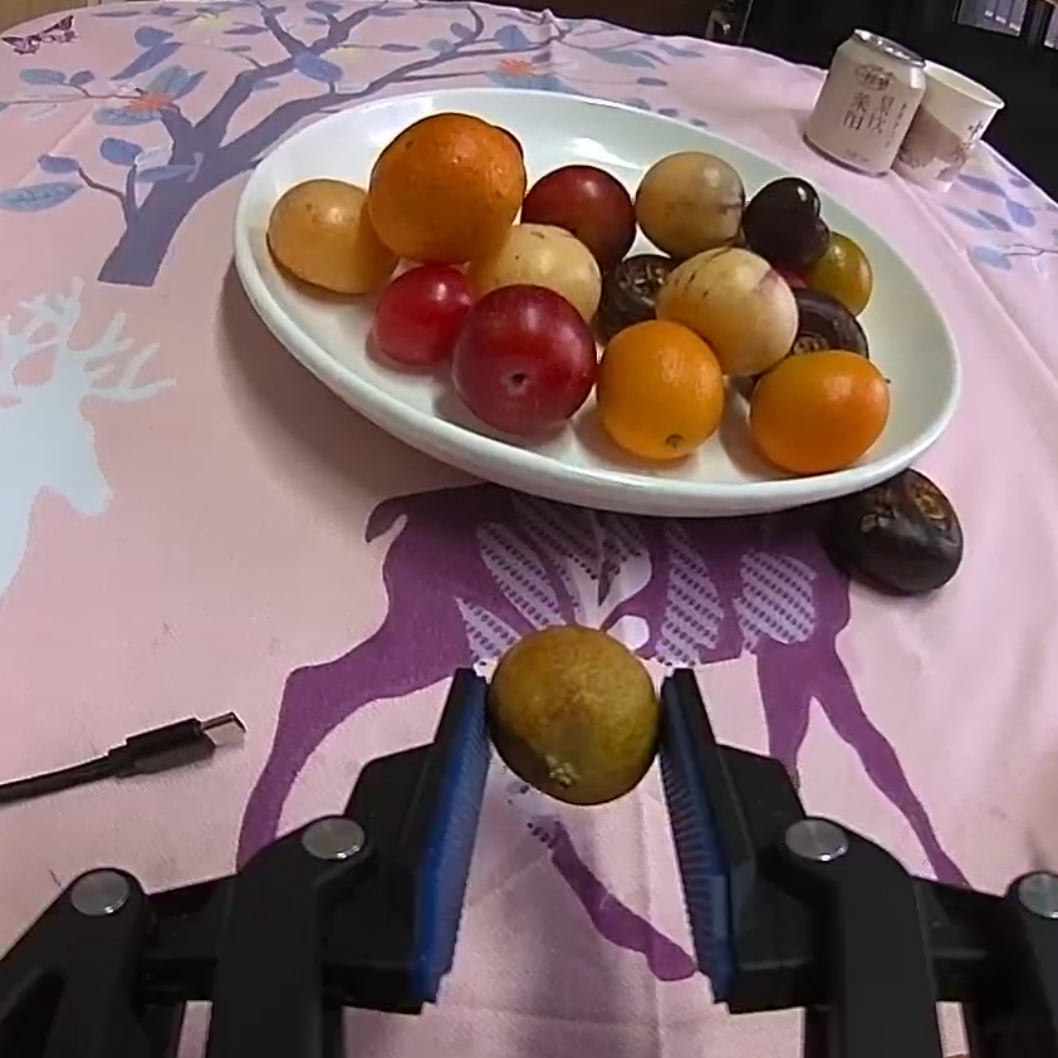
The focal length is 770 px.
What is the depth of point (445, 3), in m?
0.507
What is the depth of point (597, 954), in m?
0.136
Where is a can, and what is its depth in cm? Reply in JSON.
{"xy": [871, 93], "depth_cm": 42.2}
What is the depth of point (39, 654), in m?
0.145
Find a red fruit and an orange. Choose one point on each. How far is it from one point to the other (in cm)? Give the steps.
Red fruit: at (522, 371), depth ≈ 19.1 cm
Orange: at (822, 406), depth ≈ 20.2 cm
Difference across the image ≈ 8.1 cm
Depth difference = 20.2 - 19.1 = 1.1 cm
Straight-line distance = √(difference across the image² + depth difference²) = √(8.1² + 1.1²) = 8.2 cm
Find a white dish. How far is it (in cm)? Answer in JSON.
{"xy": [606, 133], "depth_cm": 33.6}
